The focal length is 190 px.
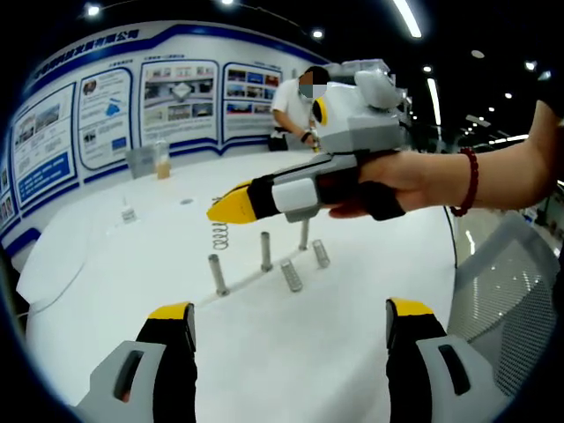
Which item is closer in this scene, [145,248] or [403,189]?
[403,189]

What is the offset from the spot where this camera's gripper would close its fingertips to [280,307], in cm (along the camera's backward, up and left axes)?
(-8.3, -4.7, 1.0)

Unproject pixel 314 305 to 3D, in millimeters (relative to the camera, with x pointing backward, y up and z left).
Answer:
(-201, -105, -33)

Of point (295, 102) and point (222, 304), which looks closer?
point (222, 304)

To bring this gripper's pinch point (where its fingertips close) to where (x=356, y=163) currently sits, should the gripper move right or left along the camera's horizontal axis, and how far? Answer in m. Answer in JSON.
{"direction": "right", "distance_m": 0.047}

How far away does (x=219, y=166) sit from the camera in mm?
862

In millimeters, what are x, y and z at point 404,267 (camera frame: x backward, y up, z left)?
(-253, -83, -193)

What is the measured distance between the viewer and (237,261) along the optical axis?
268 mm

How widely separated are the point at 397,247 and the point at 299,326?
241mm

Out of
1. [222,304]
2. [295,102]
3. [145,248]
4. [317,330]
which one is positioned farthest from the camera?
[295,102]

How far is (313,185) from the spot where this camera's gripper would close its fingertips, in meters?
0.081

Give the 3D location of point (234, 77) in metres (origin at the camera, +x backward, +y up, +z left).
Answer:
(-1.836, 1.756, 0.655)

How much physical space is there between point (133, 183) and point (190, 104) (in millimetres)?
1531

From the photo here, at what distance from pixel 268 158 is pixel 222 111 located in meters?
1.464

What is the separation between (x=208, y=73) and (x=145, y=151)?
1.199m

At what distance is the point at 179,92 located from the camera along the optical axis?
1474 mm

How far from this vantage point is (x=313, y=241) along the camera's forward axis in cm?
30.7

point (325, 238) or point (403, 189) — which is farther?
point (325, 238)

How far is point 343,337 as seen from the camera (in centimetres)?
16.0

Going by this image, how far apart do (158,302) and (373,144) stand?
28.9 centimetres

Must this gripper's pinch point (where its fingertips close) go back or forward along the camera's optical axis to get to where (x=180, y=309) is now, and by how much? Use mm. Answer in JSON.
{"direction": "back", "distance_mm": 31}

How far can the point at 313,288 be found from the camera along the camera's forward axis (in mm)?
225

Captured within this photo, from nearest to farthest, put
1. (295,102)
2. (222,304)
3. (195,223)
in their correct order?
(222,304), (195,223), (295,102)

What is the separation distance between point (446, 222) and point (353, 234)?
34.3 cm

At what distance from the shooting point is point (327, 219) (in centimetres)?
39.6

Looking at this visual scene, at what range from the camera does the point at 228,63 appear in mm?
1669

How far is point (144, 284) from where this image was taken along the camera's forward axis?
0.655ft
